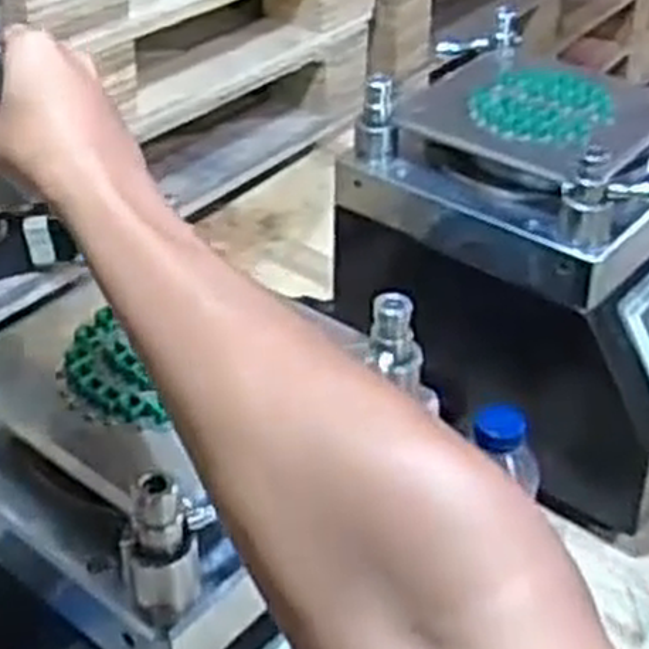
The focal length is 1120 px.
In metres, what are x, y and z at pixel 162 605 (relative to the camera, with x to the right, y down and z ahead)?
(-0.074, 0.126, 0.521)

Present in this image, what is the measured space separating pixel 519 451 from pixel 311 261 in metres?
0.47

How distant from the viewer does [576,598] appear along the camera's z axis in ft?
1.03

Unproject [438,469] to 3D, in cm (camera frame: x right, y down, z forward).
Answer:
(3.2, 4.1, 32.8)

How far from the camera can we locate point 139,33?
1205 mm

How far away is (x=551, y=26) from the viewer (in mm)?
2107

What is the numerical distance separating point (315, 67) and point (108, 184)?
108.5cm

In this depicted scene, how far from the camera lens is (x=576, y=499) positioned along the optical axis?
0.91 metres

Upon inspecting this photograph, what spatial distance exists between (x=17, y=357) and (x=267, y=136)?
92.2cm

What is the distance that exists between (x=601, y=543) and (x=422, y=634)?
600 millimetres

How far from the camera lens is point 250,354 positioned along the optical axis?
1.219 ft

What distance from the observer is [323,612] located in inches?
12.93

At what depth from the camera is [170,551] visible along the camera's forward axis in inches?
19.75

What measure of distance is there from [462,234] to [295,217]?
0.944 ft

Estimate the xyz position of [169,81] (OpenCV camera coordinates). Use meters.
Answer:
(-0.184, -0.288, 1.301)

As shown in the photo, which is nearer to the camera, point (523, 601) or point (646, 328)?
point (523, 601)

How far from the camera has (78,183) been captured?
0.45 meters

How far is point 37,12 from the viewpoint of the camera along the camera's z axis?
1.08m

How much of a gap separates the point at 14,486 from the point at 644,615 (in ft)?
1.54
